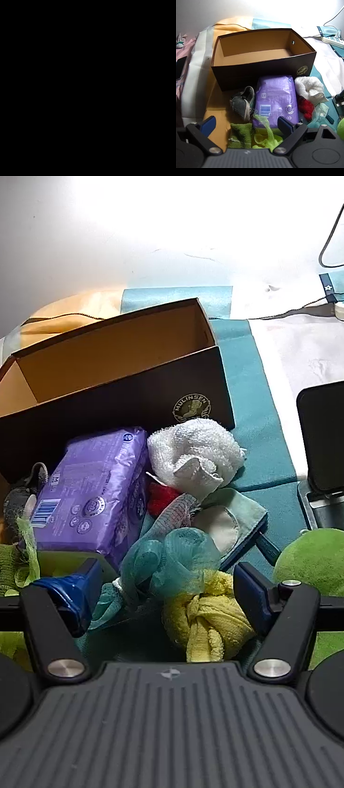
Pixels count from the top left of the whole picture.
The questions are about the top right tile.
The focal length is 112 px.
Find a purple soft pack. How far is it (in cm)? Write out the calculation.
Position in the image: (276, 100)
Opposite edges: (255, 103), (296, 100)
Span in pixels = √((296 − 255)² + (103 − 100)²) = 41 px
Actual span ≈ 10.1 cm
Distance from the camera = focal length × actual span / span in pixels = 112 × 10.1 / 41 = 27.6 cm
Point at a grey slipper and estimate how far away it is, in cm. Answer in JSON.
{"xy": [243, 103], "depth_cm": 28.9}
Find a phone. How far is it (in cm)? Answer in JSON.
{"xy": [178, 69], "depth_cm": 49.6}
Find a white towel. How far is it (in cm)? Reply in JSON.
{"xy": [309, 86], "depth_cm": 27.3}
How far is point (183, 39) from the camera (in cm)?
64.8
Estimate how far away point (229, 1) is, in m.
0.494
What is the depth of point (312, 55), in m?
0.289
